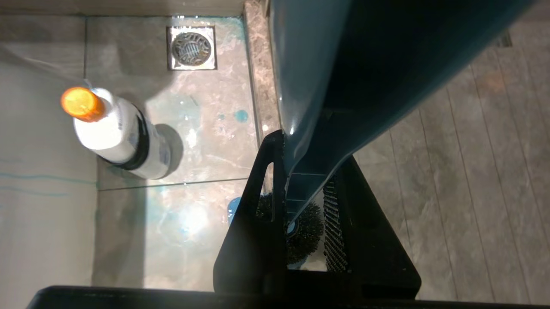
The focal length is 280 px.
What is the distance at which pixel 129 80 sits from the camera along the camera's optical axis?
560 millimetres

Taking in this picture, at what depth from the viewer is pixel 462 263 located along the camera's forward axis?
0.56 m

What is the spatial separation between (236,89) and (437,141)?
462 millimetres

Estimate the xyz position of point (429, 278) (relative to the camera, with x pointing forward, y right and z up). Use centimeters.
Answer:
(54.0, 31.0, -24.6)

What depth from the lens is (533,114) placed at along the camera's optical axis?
65.9 cm

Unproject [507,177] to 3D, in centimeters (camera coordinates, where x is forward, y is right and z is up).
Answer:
(61.3, 53.0, -5.0)

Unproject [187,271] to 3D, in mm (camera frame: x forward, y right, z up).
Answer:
(504, -160, -216)

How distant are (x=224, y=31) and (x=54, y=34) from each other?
13.59 inches

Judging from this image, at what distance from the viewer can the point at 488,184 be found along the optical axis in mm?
602

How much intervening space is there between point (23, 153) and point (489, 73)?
3.104 feet

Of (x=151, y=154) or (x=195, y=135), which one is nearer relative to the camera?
(x=151, y=154)

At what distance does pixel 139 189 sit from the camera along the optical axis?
0.52 m

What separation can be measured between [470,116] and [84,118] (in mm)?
749

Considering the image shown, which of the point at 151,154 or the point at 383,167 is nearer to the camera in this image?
the point at 151,154

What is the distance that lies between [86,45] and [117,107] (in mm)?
359

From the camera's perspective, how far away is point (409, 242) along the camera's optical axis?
0.55 metres

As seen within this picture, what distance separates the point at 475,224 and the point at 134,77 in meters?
0.78

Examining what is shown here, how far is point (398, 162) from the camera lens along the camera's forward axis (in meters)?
0.58

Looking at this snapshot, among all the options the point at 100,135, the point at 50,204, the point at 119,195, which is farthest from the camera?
the point at 119,195

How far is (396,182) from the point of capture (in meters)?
0.57

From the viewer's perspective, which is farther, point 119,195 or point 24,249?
point 119,195

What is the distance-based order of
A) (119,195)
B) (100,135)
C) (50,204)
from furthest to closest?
(119,195), (50,204), (100,135)

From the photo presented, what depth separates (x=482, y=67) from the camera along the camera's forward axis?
0.67 meters
